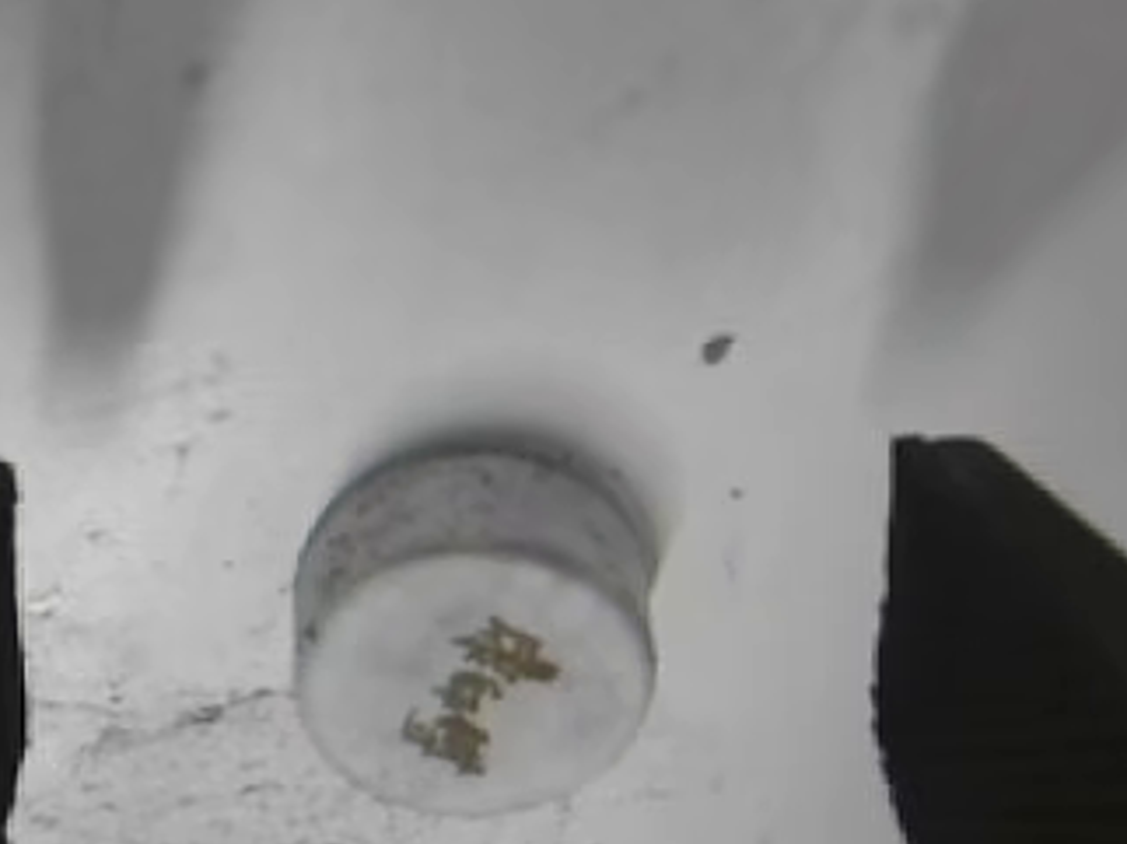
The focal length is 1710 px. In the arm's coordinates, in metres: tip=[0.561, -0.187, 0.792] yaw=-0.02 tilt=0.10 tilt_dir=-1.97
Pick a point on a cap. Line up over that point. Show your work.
Cap: pixel (474, 625)
Going straight down, the gripper lands at: (467, 487)
Error right in the image ≈ 0.000 m
Error up in the image ≈ -0.010 m
Image right, in the arm's axes = (cos(yaw), sin(yaw)) = (cos(-0.02), sin(-0.02)) = (1.000, -0.020)
Image up, in the arm's axes = (-sin(yaw), cos(yaw)) = (0.020, 1.000)
Move = error right × image right + error up × image up = 0.000 × (1.000, -0.020) + (-0.010) × (0.020, 1.000) = (0.000, -0.010) m
Target = tip + move = (0.561, -0.187) + (0.000, -0.010) = (0.561, -0.197) m
Length of the move = √(0.000² + (-0.010)²) = 0.010 m
Lined up before moving (within 0.02 m)? 0.010 < 0.02, so yes
